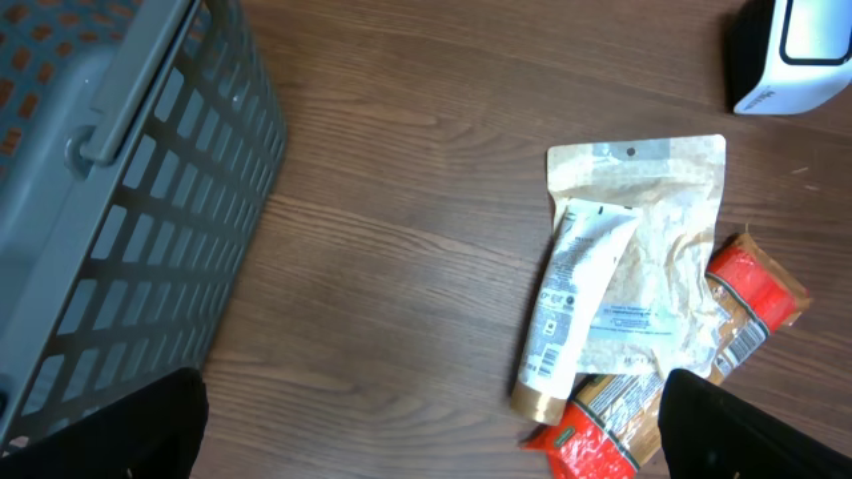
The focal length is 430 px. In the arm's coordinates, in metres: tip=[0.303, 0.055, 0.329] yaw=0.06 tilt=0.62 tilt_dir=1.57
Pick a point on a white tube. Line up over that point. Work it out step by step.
White tube: pixel (599, 224)
Spot straight below the gripper: (411, 328)
Error right in the picture: about 0.176 m
Error up in the picture: about 0.101 m
Picture right, in the arm's axes = (cos(yaw), sin(yaw)) = (cos(0.06), sin(0.06)) = (0.998, 0.060)
Picture up, in the arm's axes = (-sin(yaw), cos(yaw)) = (-0.060, 0.998)
Move = error right * picture right + error up * picture up = 0.176 * (0.998, 0.060) + 0.101 * (-0.060, 0.998) = (0.170, 0.111) m
New position = tip + move = (0.303, 0.055) + (0.170, 0.111) = (0.473, 0.166) m
Length of the move = sqrt(0.170^2 + 0.111^2) = 0.203 m
Lined up already (within 0.02 m)? 0.203 >= 0.02, so no
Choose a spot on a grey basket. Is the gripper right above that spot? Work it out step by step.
Grey basket: pixel (143, 120)
Spot straight below the gripper: (411, 328)
Error right in the picture: about -0.119 m
Error up in the picture: about 0.098 m
Picture right, in the arm's axes = (cos(yaw), sin(yaw)) = (cos(0.06), sin(0.06)) = (0.998, 0.060)
Picture up, in the arm's axes = (-sin(yaw), cos(yaw)) = (-0.060, 0.998)
Move = error right * picture right + error up * picture up = -0.119 * (0.998, 0.060) + 0.098 * (-0.060, 0.998) = (-0.125, 0.091) m
New position = tip + move = (0.303, 0.055) + (-0.125, 0.091) = (0.178, 0.146) m
Length of the move = sqrt((-0.125)^2 + 0.091^2) = 0.155 m
Lined up (within 0.02 m)? 0.155 >= 0.02, so no
